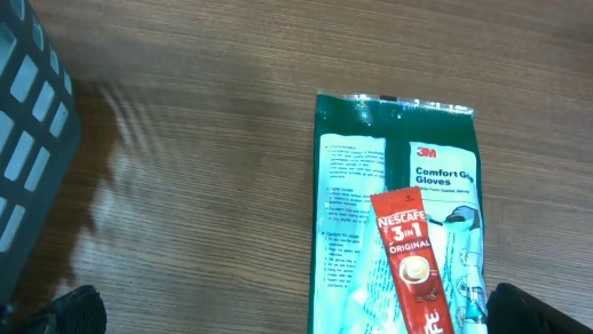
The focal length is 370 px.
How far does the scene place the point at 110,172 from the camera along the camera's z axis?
277mm

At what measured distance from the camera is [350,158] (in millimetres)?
285

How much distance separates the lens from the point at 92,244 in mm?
258

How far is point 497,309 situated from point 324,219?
18.4 centimetres

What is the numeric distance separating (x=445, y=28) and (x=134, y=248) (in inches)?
13.26

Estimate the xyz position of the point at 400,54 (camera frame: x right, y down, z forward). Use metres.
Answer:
(0.095, -0.103, 0.342)

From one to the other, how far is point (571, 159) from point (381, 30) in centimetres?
20.5

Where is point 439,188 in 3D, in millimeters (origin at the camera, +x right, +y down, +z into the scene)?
(108, 16, 281)

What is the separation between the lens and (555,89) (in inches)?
13.66

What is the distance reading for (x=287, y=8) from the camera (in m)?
0.347

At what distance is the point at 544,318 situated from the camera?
0.070m

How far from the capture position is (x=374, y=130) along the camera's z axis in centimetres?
30.1

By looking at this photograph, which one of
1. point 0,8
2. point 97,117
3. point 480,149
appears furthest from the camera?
point 480,149

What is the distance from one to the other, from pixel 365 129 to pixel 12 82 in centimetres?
22.9

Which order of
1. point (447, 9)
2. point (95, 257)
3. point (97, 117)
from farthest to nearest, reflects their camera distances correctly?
point (447, 9) > point (97, 117) > point (95, 257)

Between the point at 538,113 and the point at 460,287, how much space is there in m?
0.189

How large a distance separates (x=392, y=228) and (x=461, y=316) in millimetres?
83

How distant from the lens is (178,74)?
0.311 m

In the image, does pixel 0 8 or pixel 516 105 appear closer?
pixel 0 8

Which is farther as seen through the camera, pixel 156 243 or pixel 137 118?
pixel 137 118

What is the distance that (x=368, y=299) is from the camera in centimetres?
23.2

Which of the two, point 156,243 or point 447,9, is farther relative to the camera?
point 447,9

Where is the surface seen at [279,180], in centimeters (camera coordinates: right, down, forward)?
(-1.3, 1.0, 28.8)
